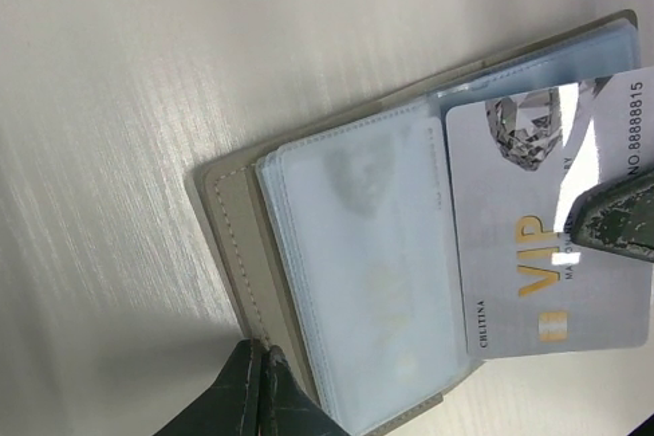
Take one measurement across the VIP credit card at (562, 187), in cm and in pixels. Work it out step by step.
Actual span ~ 8.4 cm
Endpoints: (553, 87), (578, 349)
Apparent span = sqrt((578 - 553)**2 + (349 - 87)**2) = 263 px
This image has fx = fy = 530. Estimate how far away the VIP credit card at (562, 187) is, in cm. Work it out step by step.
Distance = focal length * actual span / apparent span = 530 * 8.4 / 263 = 16.9 cm
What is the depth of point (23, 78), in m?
0.113
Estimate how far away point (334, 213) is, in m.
0.146
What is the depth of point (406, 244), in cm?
15.9
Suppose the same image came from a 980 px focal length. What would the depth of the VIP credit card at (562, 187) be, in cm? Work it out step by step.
Distance = focal length * actual span / apparent span = 980 * 8.4 / 263 = 31.3 cm
